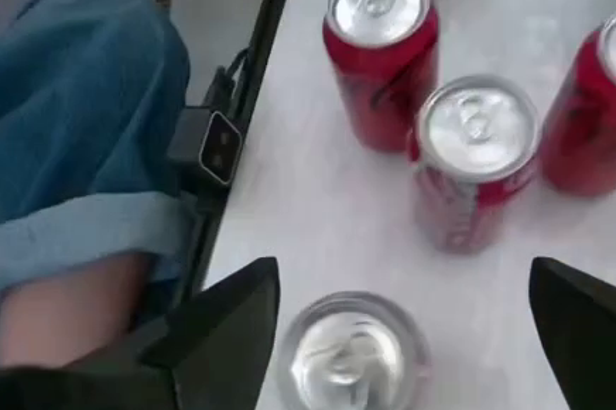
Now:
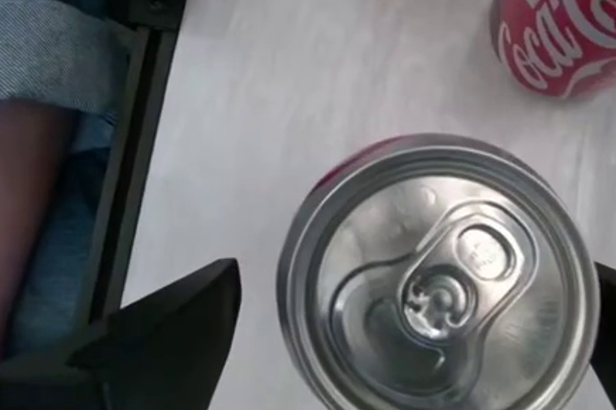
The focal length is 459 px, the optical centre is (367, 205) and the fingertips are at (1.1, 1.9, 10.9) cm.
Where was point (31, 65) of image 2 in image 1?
[140, 230]
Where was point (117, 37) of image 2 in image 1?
[189, 211]
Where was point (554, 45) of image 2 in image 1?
[437, 226]
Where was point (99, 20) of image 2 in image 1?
[180, 201]
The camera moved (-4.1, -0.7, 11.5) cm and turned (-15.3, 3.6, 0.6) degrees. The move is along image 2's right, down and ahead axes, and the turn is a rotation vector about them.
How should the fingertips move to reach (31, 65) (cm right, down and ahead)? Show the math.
Match in image 1: (140, 230)
Lens distortion: small
Corrected for the turn = (140, 230) rotated by (15.3, -3.6, -0.6) degrees = (97, 107)
Disparity in x = 97 − 31 = 66 px
Pixels from centre = 97 − 367 = -270 px
Depth = (focal length × move right − pixels from centre × move ahead) ÷ disparity = (459 × (-4.1) − (-270) × 11.5) ÷ 66 = (-1881.9 − (-3105)) ÷ 66 = 1223.1 ÷ 66 = 18.5 cm
Right of the camera ≈ -13.7 cm
Down from the camera ≈ -5.7 cm
From the fingertips = (right, down, depth) − fingertips = (-13.7, -5.7, 18.5) − (1.1, 1.9, 10.9) = (-14.8, -7.6, 7.6) cm
Would the fingertips close on that exact spot? no
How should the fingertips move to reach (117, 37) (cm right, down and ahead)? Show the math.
Match in image 1: (189, 211)
Lens distortion: small
Corrected for the turn = (189, 211) rotated by (15.3, -3.6, -0.6) degrees = (148, 86)
Disparity in y = 86 − 37 = 49 px
Pixels from centre = 86 − 205 = -119 px
Depth = (focal length × move down − pixels from centre × move ahead) ÷ disparity = (459 × (-0.7) − (-119) × 11.5) ÷ 49 = (-321.3 − (-1368.5)) ÷ 49 = 1047.2 ÷ 49 = 21.4 cm
Right of the camera ≈ -11.8 cm
Down from the camera ≈ -7.9 cm
From the fingertips = (right, down, depth) − fingertips = (-11.8, -7.9, 21.4) − (1.1, 1.9, 10.9) = (-12.9, -9.8, 10.5) cm
Would the fingertips close on that exact spot? no
